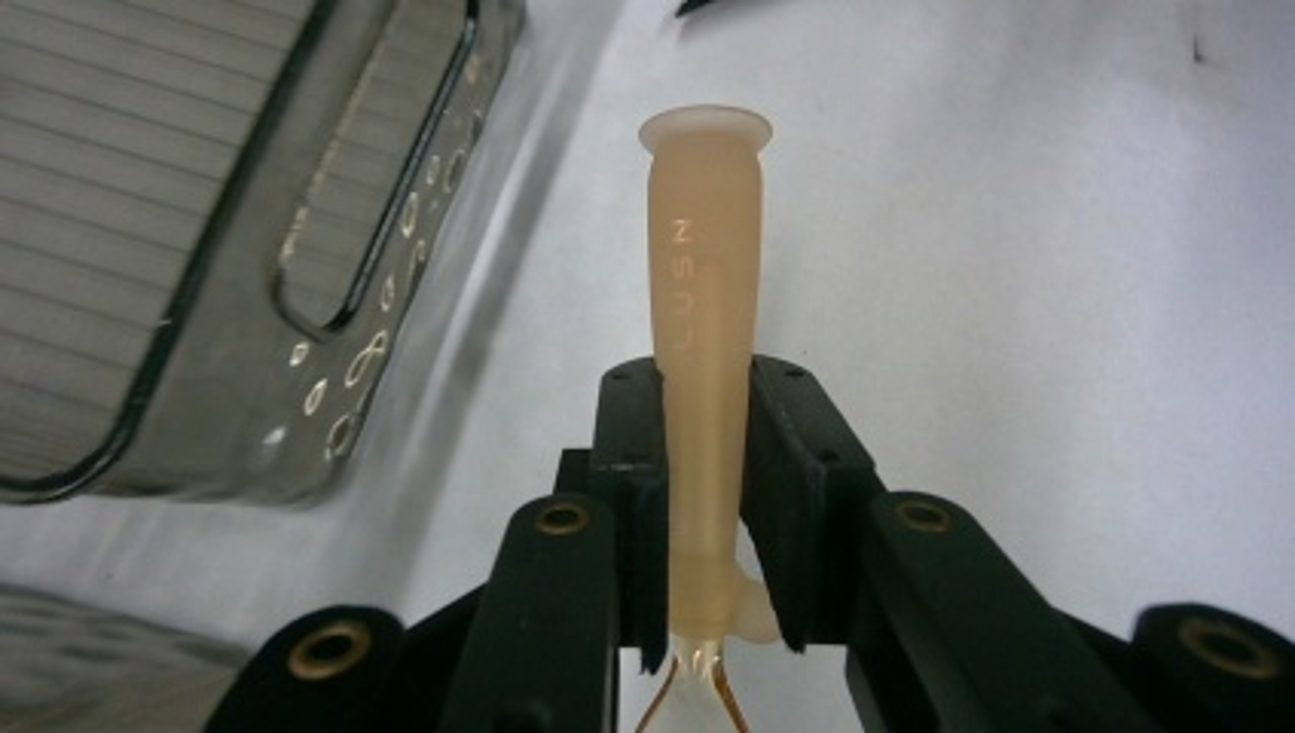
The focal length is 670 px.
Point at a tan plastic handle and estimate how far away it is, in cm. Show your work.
Location: (704, 142)
Opposite edges: (707, 108), (707, 636)
Span in pixels = 636 - 108 = 528 px
Real span ≈ 6.7 cm
Distance = focal length · real span / span in pixels = 670 · 6.7 / 528 = 8.5 cm
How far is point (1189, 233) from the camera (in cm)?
18.8
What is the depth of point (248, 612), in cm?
14.7
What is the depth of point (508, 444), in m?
0.160
